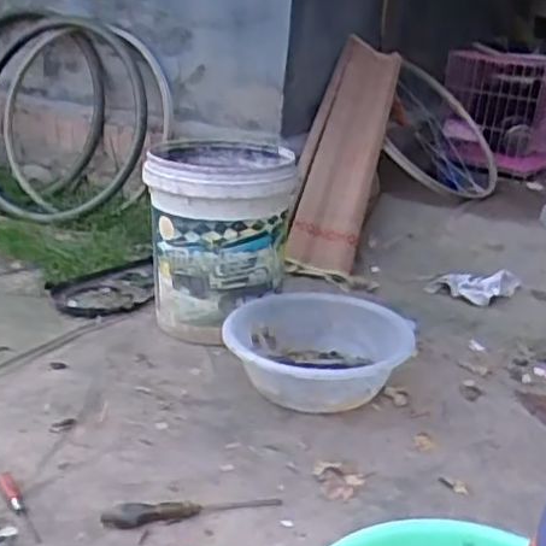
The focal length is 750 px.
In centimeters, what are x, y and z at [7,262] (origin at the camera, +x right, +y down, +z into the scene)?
(-63.7, -2.7, 182.2)

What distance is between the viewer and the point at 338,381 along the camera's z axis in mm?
1214

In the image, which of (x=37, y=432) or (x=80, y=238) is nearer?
(x=37, y=432)

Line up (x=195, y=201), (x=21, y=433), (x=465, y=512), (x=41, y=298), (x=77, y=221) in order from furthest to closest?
1. (x=77, y=221)
2. (x=41, y=298)
3. (x=195, y=201)
4. (x=21, y=433)
5. (x=465, y=512)

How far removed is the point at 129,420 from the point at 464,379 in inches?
23.68

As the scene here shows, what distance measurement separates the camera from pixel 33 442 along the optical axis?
1160 millimetres

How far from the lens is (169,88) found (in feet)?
6.169

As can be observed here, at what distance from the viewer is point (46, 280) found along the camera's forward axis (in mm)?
1734

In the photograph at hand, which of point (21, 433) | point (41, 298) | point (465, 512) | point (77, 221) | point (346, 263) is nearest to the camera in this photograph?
point (465, 512)

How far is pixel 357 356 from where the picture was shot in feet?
4.732

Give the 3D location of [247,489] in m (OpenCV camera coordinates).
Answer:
(-0.036, 0.311, 1.082)

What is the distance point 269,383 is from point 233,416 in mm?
84

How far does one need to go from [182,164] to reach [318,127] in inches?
17.14

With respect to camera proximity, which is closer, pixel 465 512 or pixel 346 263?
pixel 465 512

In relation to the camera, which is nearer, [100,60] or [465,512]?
[465,512]

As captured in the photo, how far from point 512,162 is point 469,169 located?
16.5 centimetres

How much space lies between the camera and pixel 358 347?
1443 mm

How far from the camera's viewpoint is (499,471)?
1.126m

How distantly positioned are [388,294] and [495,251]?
1.026ft

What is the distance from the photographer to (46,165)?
234.8cm

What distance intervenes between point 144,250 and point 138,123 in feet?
1.055

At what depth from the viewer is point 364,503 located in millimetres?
1056

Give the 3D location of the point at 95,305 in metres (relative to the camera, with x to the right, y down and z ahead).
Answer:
(-0.382, 0.070, 1.628)
